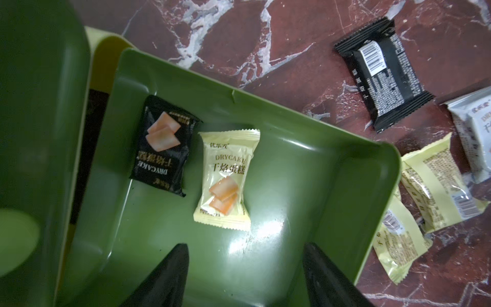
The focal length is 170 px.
With 2.7 inches more along my pointing direction, would I still be short of the cream-yellow packet at pixel (401, 243)?
no

Which way is the cream-yellow packet at pixel (401, 243) from the fingertips, left or right, and how far?
5.4 inches to the right

Robot hand: nearer to the cream packet at pixel (220, 210) or to the black cookie packet at pixel (167, 124)?
the cream packet

